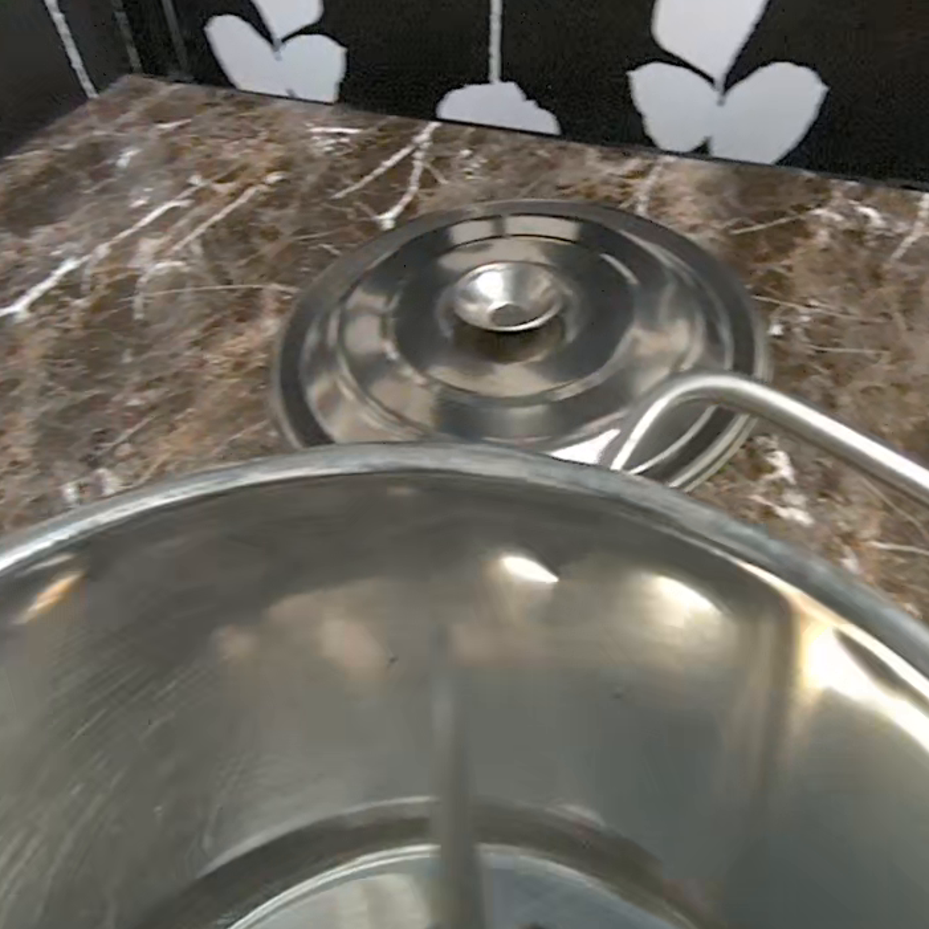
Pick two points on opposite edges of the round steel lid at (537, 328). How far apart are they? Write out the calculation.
Physical size ≈ 25.9 cm
Edge pixels: (292, 316), (765, 340)
Apparent size = √((765 − 292)² + (340 − 316)²) = 474 px
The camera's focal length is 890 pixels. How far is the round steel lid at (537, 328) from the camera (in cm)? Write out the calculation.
Distance = focal length × physical size ÷ apparent size = 890 × 25.9 ÷ 474 = 48.6 cm
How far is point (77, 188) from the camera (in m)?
0.633
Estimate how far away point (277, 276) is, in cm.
54.3
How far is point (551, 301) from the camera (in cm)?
46.5
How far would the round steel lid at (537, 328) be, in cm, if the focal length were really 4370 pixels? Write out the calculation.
Distance = focal length × physical size ÷ apparent size = 4370 × 25.9 ÷ 474 = 238.8 cm
